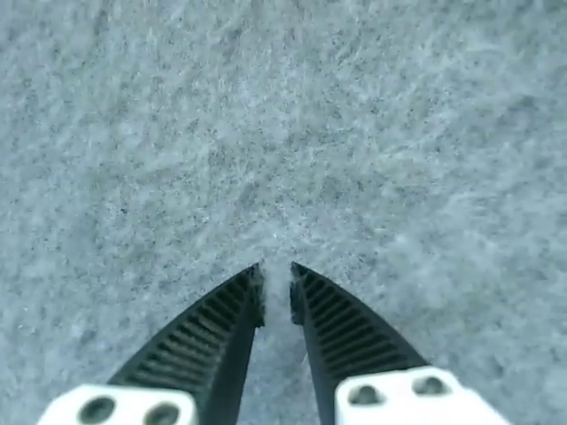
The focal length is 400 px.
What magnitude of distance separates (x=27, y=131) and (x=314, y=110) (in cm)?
12.0

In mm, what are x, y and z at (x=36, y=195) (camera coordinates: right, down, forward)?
(-101, -7, 164)

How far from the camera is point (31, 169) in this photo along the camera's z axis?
0.541 ft

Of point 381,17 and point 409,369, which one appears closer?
point 409,369

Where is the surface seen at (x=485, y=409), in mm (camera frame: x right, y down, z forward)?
(35, 35, 70)

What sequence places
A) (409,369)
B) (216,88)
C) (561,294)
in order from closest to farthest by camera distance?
(409,369) < (561,294) < (216,88)

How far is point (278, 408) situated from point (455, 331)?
63 mm

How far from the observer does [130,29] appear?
15.4 centimetres

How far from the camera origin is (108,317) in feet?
0.505

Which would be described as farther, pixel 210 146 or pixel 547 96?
pixel 210 146

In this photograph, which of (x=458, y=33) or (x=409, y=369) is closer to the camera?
(x=409, y=369)

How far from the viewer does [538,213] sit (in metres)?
0.116

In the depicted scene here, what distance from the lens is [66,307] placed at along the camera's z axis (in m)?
0.159

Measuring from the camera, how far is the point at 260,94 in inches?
5.49

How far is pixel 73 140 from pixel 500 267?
160mm

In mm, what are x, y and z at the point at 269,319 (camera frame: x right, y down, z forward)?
(-5, 37, 137)

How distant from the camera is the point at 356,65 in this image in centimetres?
13.1

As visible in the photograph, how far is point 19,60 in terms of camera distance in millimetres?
168

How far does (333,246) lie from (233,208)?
3.8 centimetres

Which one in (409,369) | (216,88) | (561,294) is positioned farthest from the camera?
(216,88)

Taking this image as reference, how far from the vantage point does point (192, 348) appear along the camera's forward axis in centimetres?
9.1
